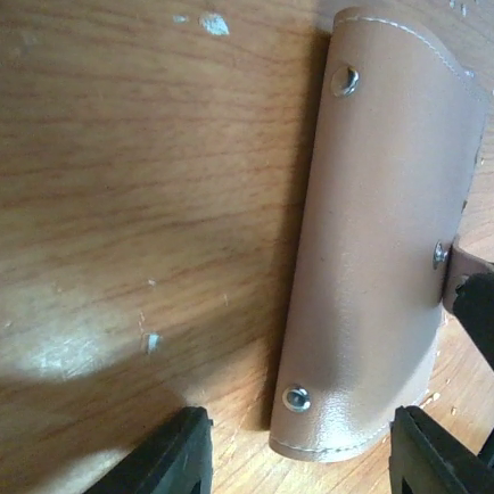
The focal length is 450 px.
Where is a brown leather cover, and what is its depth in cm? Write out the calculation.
Pixel: (398, 142)
Opposite edges: (347, 457), (416, 21)
Span in pixels = sqrt((416 - 347)^2 + (457 - 21)^2) = 441 px
Physical span: about 10.4 cm
Distance from the camera = focal length * physical span / span in pixels = 450 * 10.4 / 441 = 10.6 cm
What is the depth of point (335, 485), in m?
0.157
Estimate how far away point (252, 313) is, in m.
0.105
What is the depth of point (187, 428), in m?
0.083
